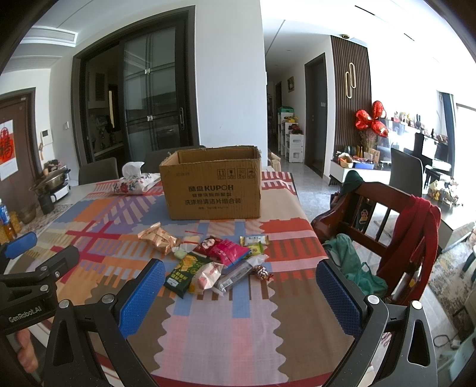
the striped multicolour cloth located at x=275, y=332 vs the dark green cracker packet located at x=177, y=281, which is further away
The dark green cracker packet.
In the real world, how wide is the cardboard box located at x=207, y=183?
224 millimetres.
